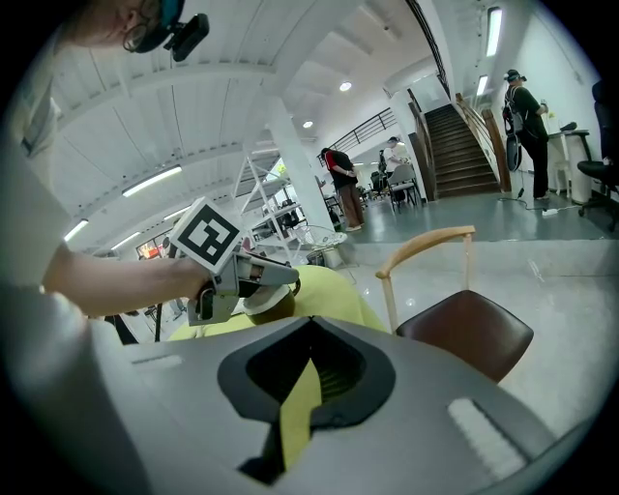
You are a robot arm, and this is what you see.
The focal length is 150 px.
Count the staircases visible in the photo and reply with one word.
One
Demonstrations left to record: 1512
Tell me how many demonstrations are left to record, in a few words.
1512 demonstrations
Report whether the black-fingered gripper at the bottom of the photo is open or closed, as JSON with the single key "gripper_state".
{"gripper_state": "open"}
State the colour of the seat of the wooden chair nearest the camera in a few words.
Dark brown
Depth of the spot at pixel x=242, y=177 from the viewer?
Around 83.9 inches
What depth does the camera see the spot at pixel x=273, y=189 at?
Around 88.0 inches
